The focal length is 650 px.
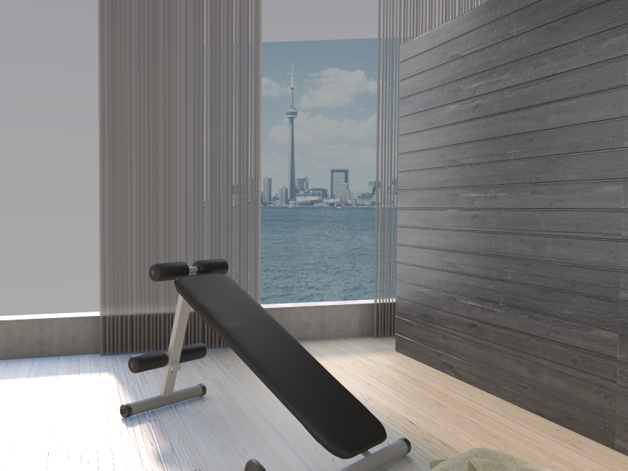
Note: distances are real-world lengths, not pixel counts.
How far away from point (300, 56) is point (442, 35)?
31190 mm

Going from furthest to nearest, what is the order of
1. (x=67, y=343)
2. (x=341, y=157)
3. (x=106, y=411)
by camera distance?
(x=341, y=157) → (x=67, y=343) → (x=106, y=411)

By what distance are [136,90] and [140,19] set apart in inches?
18.8

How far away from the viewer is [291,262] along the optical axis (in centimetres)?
3457

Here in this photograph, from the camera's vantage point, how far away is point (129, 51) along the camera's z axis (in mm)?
4316

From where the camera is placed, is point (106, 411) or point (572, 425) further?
point (106, 411)

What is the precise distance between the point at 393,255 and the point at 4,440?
3101 millimetres

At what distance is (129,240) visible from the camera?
4.36 meters

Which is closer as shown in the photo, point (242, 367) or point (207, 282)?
point (207, 282)

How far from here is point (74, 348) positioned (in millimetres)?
4342

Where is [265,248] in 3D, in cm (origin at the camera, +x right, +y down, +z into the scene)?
(-259, 71, 3477)

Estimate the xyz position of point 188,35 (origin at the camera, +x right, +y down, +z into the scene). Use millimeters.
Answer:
(-862, -1377, 4439)

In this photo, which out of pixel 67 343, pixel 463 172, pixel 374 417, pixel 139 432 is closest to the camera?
pixel 374 417

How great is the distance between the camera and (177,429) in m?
2.91

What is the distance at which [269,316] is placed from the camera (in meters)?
2.98

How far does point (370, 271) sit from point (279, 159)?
765cm

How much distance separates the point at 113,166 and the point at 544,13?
9.21 feet

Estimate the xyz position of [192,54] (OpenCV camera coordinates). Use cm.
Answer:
(-84, -125, 445)

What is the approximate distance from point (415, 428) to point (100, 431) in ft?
4.68

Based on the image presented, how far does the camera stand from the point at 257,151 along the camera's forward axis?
15.2 ft

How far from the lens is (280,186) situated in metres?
34.5

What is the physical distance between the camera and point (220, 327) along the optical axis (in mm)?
2732

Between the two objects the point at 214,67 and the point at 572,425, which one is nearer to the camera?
the point at 572,425
